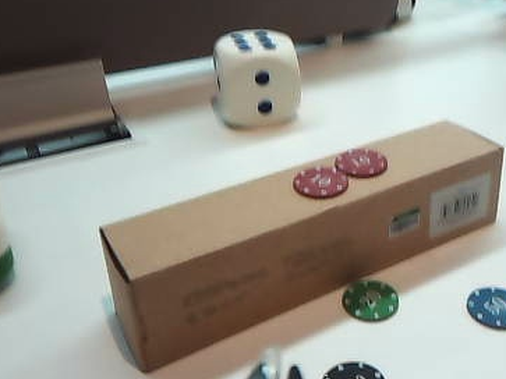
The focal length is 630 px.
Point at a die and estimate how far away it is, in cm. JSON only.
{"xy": [255, 60], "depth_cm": 63.3}
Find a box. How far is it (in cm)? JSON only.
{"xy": [202, 268], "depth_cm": 37.2}
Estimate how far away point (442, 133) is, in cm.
50.9
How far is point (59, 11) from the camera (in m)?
0.681
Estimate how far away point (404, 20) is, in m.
1.003
